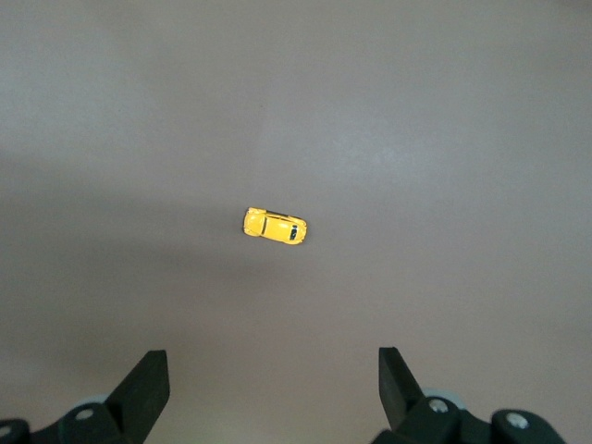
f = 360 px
The distance separating the car at <275, 226> from the fingertips is 43 centimetres.
